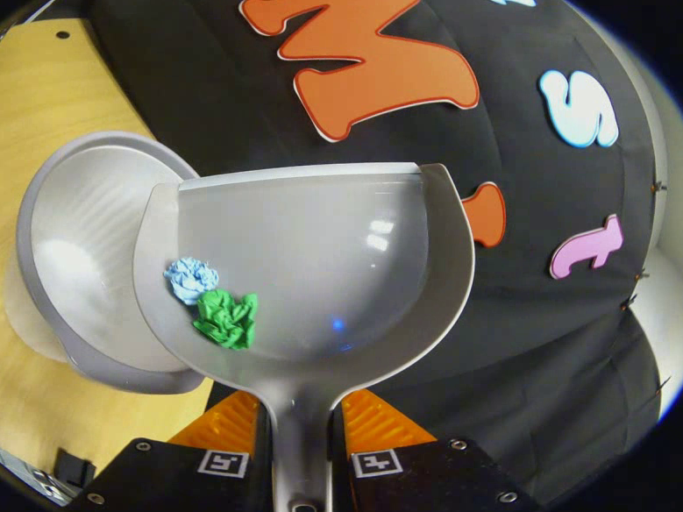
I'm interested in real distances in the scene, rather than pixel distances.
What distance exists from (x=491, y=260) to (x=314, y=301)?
0.47 meters

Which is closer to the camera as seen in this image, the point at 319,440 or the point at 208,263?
the point at 319,440

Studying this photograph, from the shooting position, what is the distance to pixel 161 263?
0.477 ft

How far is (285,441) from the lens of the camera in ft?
0.30

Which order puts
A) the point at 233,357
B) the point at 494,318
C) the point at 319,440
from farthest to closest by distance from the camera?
1. the point at 494,318
2. the point at 233,357
3. the point at 319,440

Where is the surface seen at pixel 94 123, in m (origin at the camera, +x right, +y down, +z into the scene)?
(-0.480, -0.316, 0.336)

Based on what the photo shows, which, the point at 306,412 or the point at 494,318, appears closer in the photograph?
the point at 306,412

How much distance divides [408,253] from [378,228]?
0.084ft

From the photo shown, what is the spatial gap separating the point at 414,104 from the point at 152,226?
383mm

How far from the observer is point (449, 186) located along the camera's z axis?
0.535 ft

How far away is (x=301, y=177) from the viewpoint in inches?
6.75

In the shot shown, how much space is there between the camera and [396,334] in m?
0.15

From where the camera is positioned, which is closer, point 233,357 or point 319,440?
point 319,440

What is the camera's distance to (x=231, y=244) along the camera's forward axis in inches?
6.47

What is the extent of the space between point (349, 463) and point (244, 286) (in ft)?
0.41

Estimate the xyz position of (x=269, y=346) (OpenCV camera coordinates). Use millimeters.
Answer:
(-40, 60, 150)

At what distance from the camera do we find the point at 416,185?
0.587 feet

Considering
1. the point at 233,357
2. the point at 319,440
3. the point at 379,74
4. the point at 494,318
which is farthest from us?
the point at 494,318

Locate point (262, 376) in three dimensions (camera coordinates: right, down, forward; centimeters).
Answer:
(-3.8, 7.0, 12.6)

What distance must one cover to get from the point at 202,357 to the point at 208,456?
75 millimetres

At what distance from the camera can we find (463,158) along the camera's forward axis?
1.318 feet

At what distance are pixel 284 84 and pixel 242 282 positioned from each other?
1.183ft

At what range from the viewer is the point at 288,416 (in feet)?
0.34
